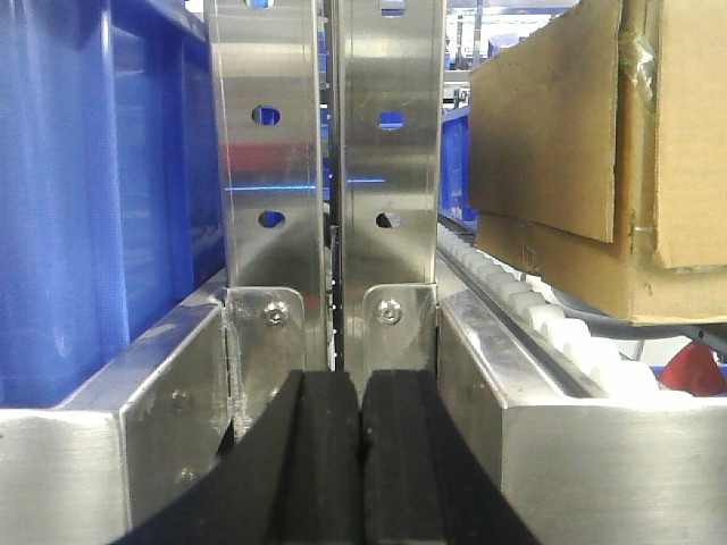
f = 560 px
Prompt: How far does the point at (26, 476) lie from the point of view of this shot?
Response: 0.150 m.

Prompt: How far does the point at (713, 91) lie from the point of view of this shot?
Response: 0.269 m.

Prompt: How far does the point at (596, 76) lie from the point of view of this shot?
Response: 0.300 m.

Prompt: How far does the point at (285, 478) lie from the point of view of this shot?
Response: 0.075 m.

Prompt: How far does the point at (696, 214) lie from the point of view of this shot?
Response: 0.278 m.

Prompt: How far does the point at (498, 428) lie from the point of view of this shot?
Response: 0.170 m.

